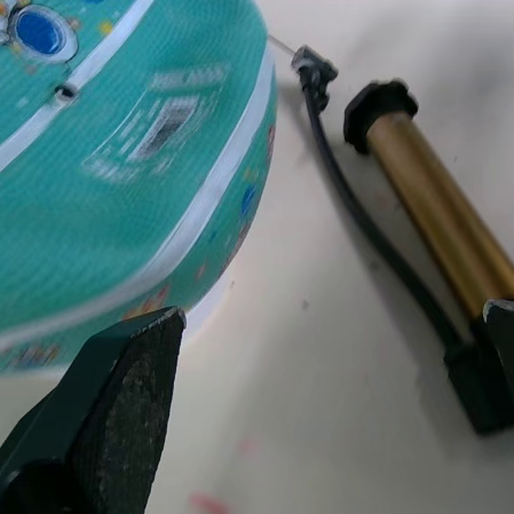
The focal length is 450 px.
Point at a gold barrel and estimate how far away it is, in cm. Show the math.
Location: (474, 263)
Opposite edges: (419, 228), (465, 198)
Apparent span = sqrt((465 - 419)^2 + (228 - 198)^2) = 55 px
Physical span ≈ 2.6 cm
Distance = focal length * physical span / apparent span = 450 * 2.6 / 55 = 21.3 cm
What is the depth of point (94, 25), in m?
0.154
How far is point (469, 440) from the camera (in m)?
0.160
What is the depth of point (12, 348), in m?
0.109
